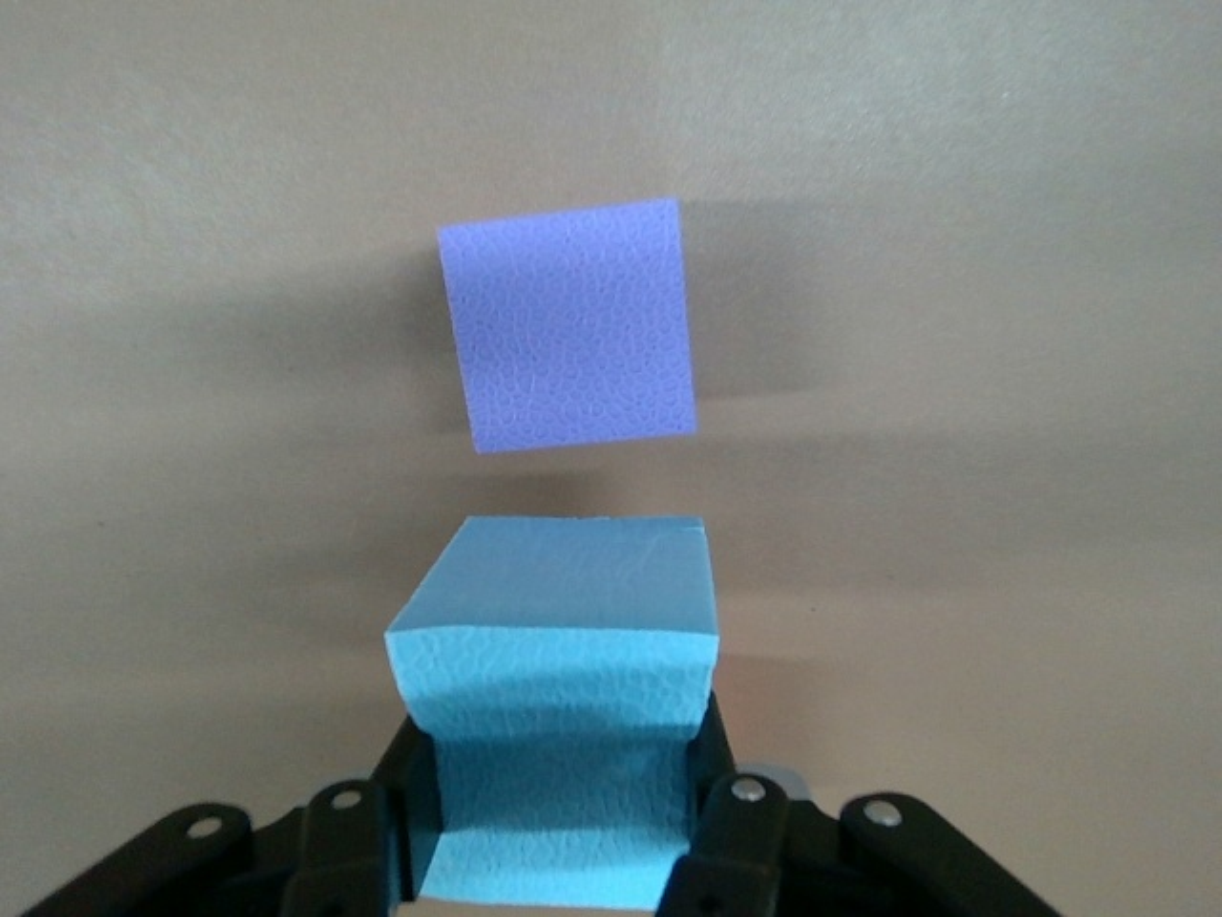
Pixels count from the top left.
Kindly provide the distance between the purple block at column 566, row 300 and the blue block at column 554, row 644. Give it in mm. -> approx. 90 mm
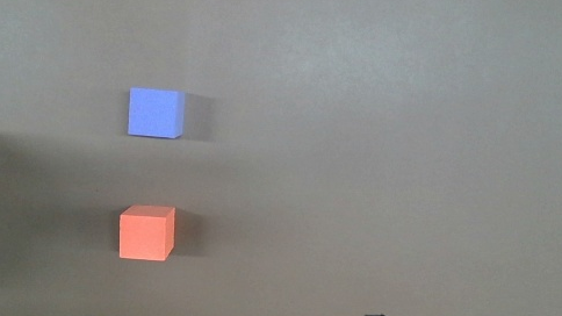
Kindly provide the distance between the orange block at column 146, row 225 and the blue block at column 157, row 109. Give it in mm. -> approx. 155 mm
